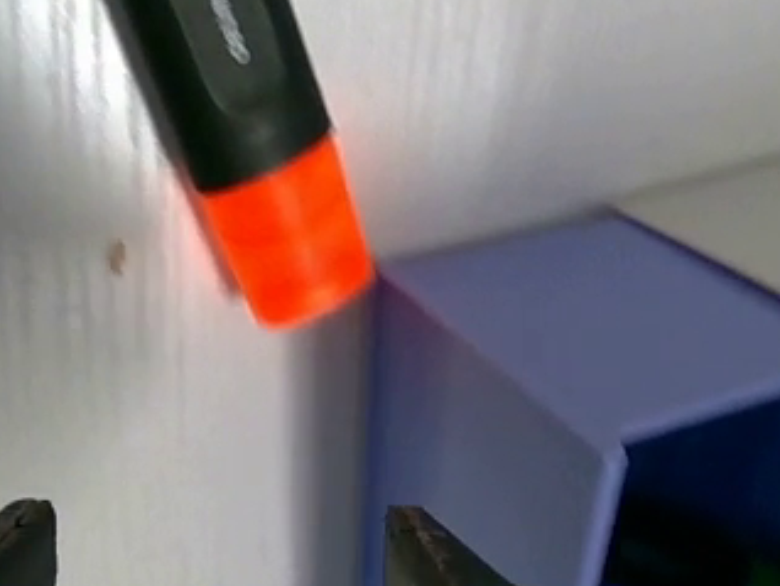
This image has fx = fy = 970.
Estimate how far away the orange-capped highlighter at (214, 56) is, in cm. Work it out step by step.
True size ≈ 2.6 cm
Edge pixels: (148, 81), (295, 27)
Size in the image = sqrt((295 - 148)^2 + (81 - 27)^2) = 157 px
Depth = focal length * true size / size in the image = 970 * 2.6 / 157 = 16.1 cm
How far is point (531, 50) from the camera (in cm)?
19.5
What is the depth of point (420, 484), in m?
0.214
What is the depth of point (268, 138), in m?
0.164
